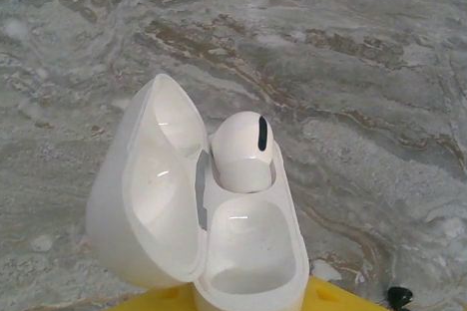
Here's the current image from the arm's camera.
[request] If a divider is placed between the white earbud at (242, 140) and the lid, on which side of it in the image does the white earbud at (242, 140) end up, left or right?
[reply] right
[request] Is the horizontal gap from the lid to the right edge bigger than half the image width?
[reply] yes
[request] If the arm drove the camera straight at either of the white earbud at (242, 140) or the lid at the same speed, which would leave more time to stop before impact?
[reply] the white earbud
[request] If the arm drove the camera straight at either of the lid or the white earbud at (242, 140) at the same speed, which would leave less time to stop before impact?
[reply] the lid
